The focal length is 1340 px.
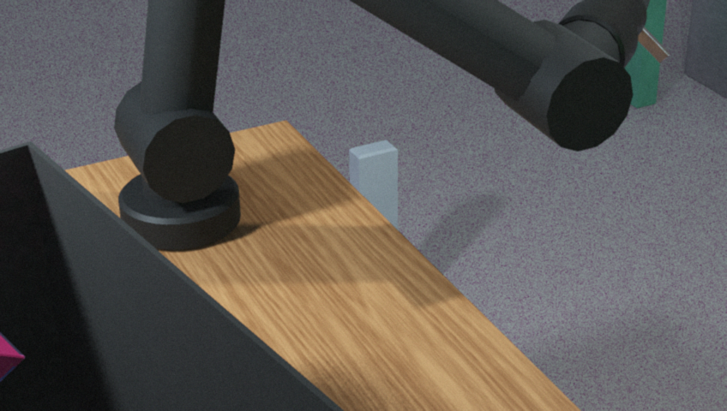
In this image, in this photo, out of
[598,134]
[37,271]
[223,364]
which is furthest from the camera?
[598,134]

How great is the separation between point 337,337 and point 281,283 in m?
0.098

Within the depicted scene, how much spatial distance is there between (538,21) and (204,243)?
14.44 inches

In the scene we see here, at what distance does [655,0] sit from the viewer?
2937 millimetres

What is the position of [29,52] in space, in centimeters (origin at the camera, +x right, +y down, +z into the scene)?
(-84.6, -38.8, 339.1)

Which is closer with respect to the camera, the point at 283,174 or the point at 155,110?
the point at 155,110

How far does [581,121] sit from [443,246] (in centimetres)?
141.6

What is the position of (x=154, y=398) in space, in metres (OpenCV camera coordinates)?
(-0.140, 0.130, 0.900)

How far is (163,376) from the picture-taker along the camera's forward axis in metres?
0.873

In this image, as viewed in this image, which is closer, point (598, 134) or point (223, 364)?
point (223, 364)

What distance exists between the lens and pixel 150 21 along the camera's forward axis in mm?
1175

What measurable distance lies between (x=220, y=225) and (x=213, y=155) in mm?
72

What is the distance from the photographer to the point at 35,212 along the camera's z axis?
38.48 inches

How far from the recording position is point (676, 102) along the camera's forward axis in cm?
309.0

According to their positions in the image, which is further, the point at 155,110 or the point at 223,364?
the point at 155,110

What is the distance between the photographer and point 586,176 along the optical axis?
9.142ft

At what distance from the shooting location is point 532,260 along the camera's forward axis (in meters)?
2.507

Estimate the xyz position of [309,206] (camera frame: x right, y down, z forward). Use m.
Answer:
(-0.053, 0.001, 1.309)

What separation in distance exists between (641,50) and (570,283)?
2.549 feet

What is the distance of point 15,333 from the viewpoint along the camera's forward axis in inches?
39.75

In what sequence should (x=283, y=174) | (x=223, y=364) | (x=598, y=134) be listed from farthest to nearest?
(x=283, y=174) → (x=598, y=134) → (x=223, y=364)

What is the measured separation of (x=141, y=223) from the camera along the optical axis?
1231mm

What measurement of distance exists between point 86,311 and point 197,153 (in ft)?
0.916
